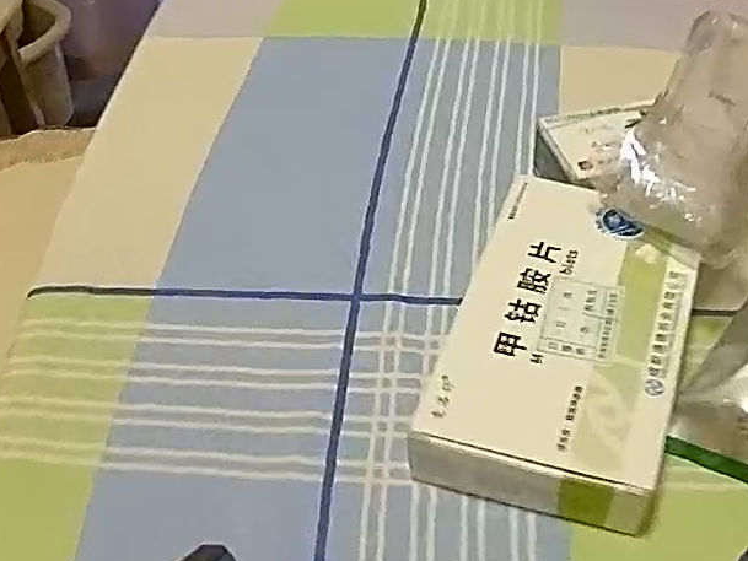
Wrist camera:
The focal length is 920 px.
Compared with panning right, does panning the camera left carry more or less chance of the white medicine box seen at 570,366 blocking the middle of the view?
less
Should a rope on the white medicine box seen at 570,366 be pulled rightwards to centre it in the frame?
no
